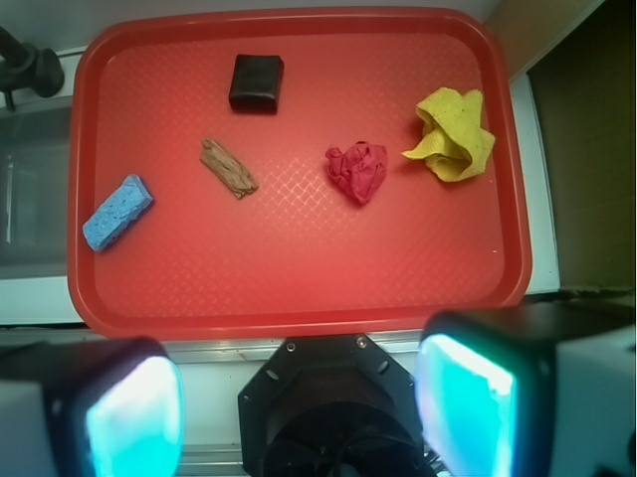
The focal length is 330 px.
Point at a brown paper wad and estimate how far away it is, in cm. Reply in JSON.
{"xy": [229, 166], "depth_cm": 29.4}
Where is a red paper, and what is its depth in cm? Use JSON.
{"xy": [356, 170], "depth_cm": 27.5}
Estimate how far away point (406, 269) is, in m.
0.297
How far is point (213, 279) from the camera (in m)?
0.292
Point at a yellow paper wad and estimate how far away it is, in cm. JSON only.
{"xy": [454, 134], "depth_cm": 26.5}
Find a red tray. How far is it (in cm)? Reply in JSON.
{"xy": [298, 308], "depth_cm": 29.2}
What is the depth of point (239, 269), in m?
0.293
